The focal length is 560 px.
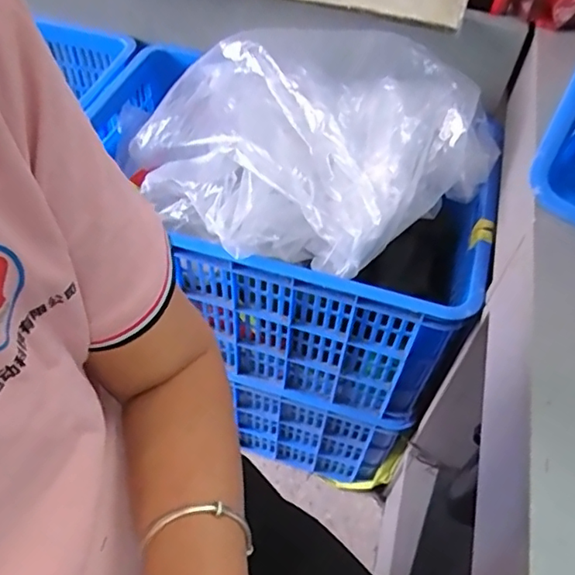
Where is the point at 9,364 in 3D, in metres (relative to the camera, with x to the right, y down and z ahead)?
(-0.115, 0.032, 0.233)

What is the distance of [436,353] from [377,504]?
1.586ft

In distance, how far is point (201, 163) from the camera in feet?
2.41

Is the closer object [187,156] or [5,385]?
[5,385]

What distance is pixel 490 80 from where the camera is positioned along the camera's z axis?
0.81 m

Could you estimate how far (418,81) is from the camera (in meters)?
0.72

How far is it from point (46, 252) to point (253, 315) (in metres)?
0.53

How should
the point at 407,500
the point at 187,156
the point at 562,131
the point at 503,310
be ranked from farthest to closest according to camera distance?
the point at 407,500 > the point at 187,156 > the point at 503,310 > the point at 562,131

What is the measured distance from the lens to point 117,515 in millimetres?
341

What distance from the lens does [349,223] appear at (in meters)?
0.64

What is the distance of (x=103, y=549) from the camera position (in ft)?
1.10

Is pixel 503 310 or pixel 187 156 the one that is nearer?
pixel 503 310

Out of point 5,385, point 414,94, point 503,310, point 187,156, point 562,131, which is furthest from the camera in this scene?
point 187,156

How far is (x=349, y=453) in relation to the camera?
40.22 inches

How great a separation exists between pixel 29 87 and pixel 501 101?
0.79 m

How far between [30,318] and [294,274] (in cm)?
43.2

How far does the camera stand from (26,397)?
9.56 inches

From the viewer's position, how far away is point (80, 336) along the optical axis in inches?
11.36

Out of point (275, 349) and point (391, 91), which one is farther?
point (275, 349)

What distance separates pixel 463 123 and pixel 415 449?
51.2 cm

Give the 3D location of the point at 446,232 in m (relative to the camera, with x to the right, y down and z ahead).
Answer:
(0.242, -0.084, 0.855)

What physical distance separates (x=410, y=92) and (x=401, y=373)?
369mm

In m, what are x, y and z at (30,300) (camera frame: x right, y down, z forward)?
(-0.111, 0.006, 0.243)
